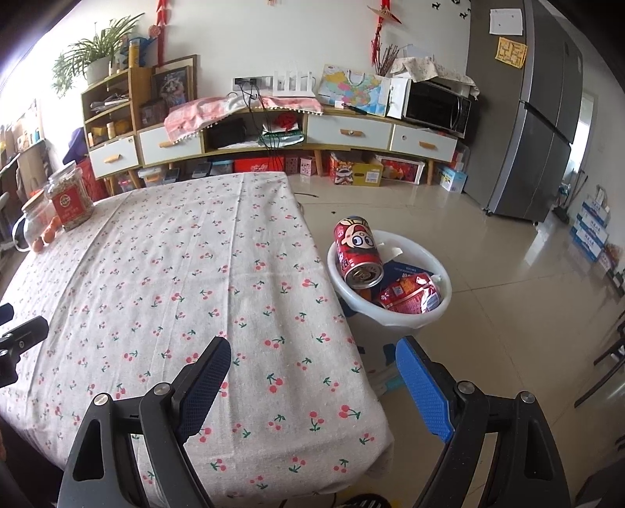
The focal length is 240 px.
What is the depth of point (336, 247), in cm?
34.1
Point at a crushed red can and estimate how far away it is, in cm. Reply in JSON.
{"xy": [413, 293], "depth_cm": 30.2}
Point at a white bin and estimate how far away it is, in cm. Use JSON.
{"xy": [378, 328], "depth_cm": 28.2}
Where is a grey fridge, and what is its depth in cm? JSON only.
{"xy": [504, 161], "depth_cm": 98.3}
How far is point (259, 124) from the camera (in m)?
1.136
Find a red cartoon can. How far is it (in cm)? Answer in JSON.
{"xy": [359, 258], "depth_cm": 27.0}
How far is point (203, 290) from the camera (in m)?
0.257
